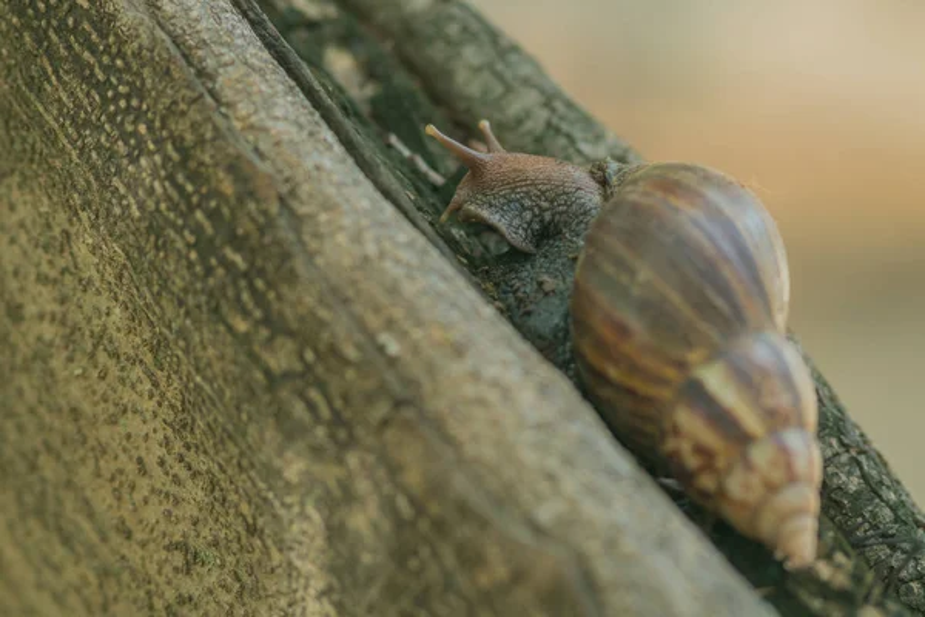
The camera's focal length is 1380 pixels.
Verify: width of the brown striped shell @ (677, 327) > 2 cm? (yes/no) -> yes
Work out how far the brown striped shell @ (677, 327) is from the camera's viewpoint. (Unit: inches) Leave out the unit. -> 8.9
